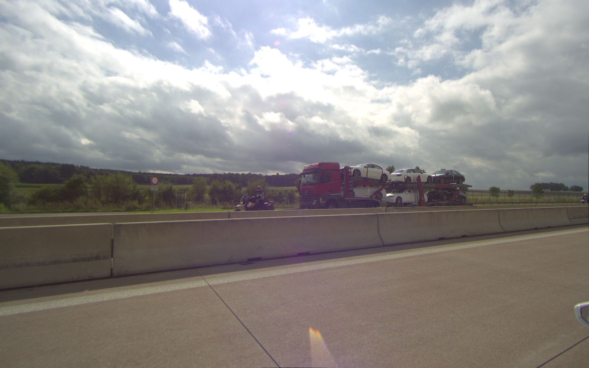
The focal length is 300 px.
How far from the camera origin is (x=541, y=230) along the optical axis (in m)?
11.0

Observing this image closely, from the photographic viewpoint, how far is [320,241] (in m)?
6.97

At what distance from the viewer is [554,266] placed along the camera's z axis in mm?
5842

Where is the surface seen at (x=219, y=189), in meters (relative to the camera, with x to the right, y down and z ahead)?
(-18.06, 0.87, 70.97)

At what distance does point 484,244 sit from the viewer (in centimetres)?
800

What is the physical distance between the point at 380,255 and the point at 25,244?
6175 millimetres

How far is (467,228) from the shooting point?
32.5ft

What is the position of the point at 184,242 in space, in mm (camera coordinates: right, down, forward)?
(-2061, 982, 5530)

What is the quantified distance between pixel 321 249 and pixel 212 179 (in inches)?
2683

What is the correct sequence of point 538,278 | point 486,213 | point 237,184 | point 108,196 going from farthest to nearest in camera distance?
point 237,184 → point 108,196 → point 486,213 → point 538,278

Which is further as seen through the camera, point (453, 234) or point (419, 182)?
point (419, 182)

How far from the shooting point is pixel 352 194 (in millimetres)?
22582

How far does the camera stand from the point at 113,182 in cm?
5752

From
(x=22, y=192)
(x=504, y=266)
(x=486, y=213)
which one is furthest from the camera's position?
(x=22, y=192)

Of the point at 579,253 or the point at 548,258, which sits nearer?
the point at 548,258

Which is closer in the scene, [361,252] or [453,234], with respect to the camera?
[361,252]

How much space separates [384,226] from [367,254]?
1742mm

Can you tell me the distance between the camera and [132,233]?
5.15 meters

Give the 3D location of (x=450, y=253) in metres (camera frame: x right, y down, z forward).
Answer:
(3.56, 1.50, 6.98)

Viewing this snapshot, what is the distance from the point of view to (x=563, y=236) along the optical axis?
9.69 m

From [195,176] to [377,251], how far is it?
67.0m

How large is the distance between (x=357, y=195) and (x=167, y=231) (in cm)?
1900

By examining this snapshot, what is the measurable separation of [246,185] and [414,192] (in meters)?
54.2
